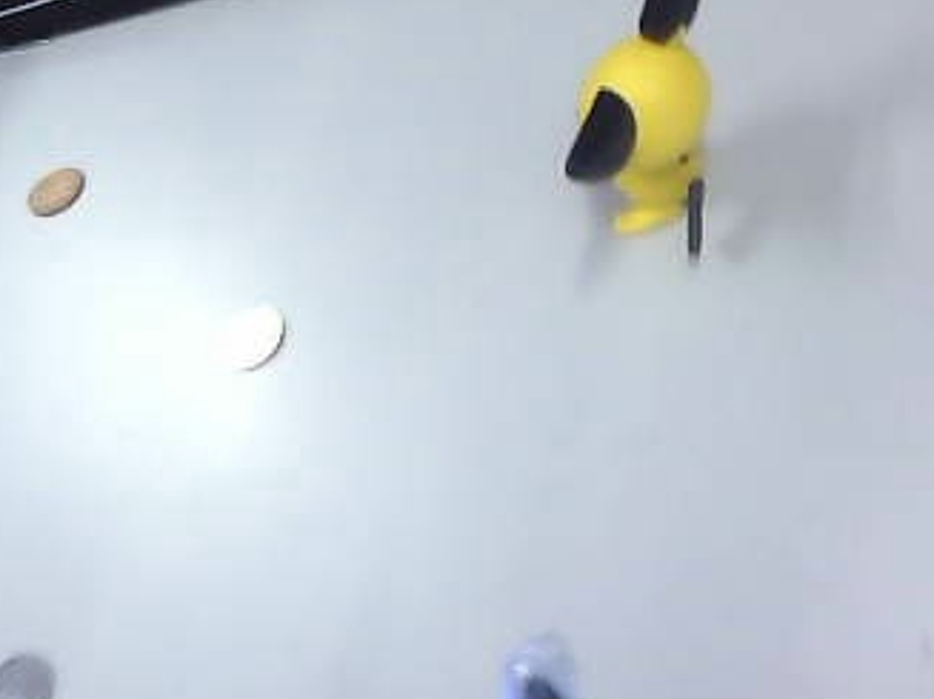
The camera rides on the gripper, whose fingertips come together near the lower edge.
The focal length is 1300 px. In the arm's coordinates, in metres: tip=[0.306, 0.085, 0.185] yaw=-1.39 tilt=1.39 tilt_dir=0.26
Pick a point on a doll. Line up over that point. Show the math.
Doll: pixel (649, 109)
Where the gripper would land: below the picture
Gap right in the picture ~ 0.036 m
Gap up in the picture ~ 0.180 m
Picture right, in the arm's axes = (cos(yaw), sin(yaw)) = (cos(-1.39), sin(-1.39)) = (0.180, -0.984)
Picture up, in the arm's axes = (-sin(yaw), cos(yaw)) = (0.984, 0.180)
Move = gap right * picture right + gap up * picture up = 0.036 * (0.180, -0.984) + 0.180 * (0.984, 0.180) = (0.184, -0.003) m
New position = tip + move = (0.306, 0.085) + (0.184, -0.003) = (0.490, 0.082) m
Length of the move = sqrt(0.184**2 + (-0.003)**2) = 0.184 m
Lined up to begin with (within 0.02 m)? 0.184 >= 0.02, so no
